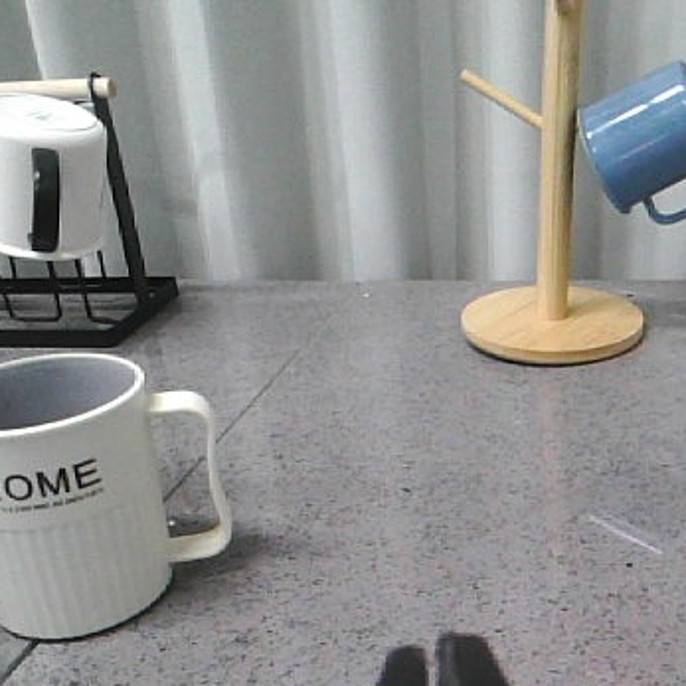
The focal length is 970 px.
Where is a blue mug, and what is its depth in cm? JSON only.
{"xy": [647, 137], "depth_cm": 58.3}
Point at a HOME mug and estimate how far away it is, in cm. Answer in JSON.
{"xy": [42, 439], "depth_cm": 35.2}
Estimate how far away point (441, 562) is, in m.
0.433
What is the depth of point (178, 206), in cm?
84.9
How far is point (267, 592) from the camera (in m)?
0.420
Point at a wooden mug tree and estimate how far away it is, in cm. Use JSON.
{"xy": [546, 325], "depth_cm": 66.7}
